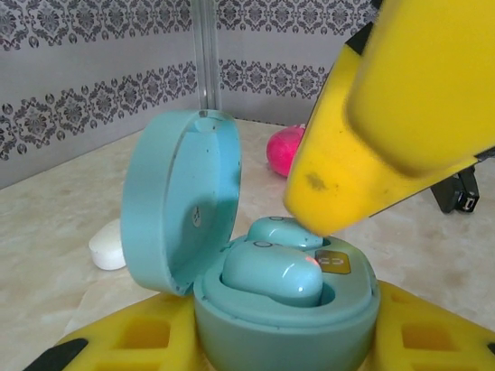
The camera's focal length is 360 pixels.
> What length does the blue-green earbud @ 280,273 have in m? Reply in plain English.
Measured end to end, the blue-green earbud @ 280,273 is approximately 0.021 m.
> How far would I have to move to get from the blue-green earbud @ 280,273 to the teal charging case @ 264,342 in a straight line in m? Reply in plain English.
The blue-green earbud @ 280,273 and the teal charging case @ 264,342 are 0.013 m apart.
